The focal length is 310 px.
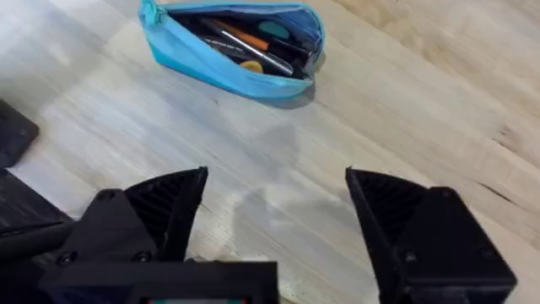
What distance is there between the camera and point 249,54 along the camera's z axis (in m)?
0.393

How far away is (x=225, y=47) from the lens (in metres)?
0.395

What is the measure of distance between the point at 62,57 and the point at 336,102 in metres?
0.394

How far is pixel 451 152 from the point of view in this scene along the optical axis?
0.410 metres

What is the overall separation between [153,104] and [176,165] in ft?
0.303

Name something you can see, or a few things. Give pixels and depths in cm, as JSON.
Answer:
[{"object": "open bag", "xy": [221, 69], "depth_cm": 38.1}]

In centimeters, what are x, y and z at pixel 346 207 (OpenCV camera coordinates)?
(9.6, 7.9, 40.6)

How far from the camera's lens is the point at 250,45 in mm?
392

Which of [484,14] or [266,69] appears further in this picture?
[484,14]

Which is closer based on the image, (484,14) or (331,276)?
(331,276)

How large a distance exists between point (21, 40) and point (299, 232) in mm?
480

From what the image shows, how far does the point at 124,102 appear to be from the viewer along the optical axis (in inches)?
16.92

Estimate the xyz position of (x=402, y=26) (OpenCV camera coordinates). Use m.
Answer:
(0.179, -0.169, 0.431)

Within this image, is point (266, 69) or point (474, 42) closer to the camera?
point (266, 69)

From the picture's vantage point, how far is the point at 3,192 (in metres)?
1.145

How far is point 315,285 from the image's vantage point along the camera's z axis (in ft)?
1.303

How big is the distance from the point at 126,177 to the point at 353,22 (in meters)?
0.382

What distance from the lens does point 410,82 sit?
42.2 centimetres
